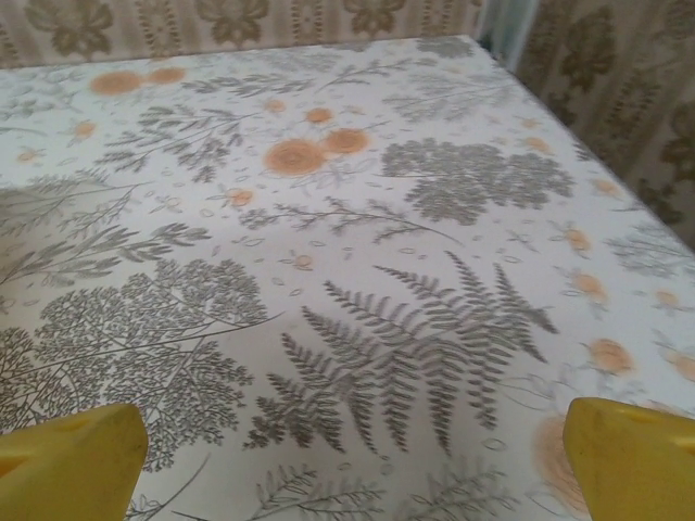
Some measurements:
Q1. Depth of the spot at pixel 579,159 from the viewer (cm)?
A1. Looks like 30.8 centimetres.

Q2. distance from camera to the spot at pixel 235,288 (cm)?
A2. Close to 22.1 centimetres.

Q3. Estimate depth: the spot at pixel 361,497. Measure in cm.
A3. Estimated at 16.1 centimetres.

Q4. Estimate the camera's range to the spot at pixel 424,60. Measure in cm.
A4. About 39.9 centimetres from the camera.

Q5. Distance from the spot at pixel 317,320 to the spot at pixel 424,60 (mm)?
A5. Estimated: 301 millimetres.

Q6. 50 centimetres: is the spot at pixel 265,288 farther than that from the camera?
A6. no

